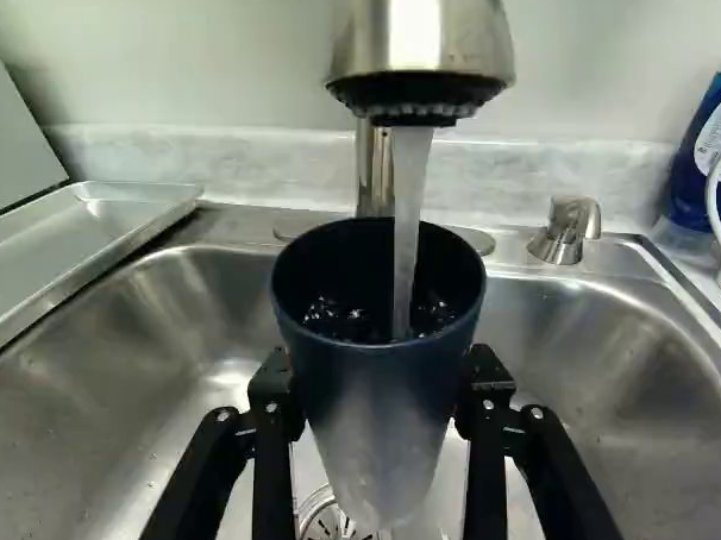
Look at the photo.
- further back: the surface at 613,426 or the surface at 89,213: surface at 89,213
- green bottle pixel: not in view
